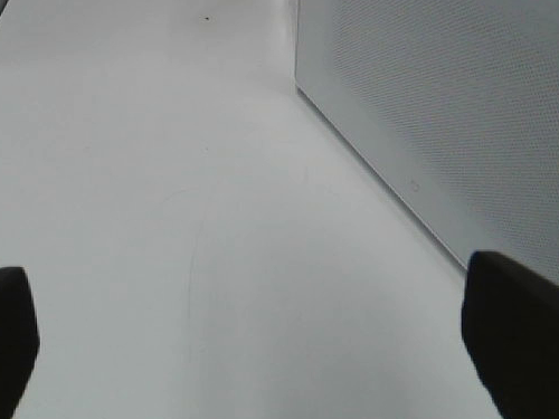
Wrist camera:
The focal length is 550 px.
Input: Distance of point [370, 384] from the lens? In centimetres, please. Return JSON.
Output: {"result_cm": 37.1}
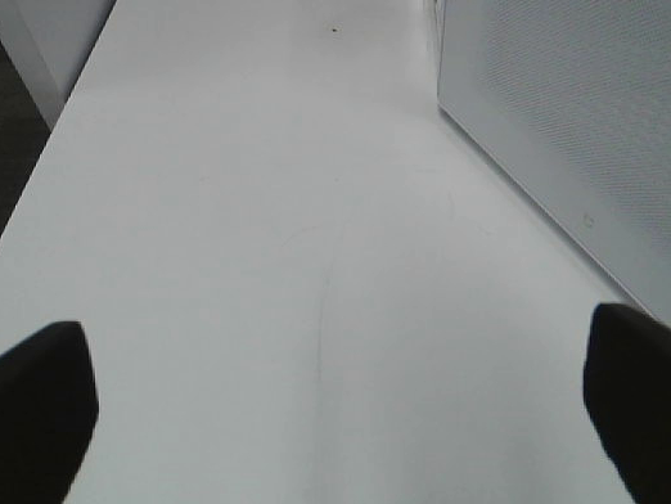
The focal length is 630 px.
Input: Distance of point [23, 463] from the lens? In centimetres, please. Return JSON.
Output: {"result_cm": 10.0}
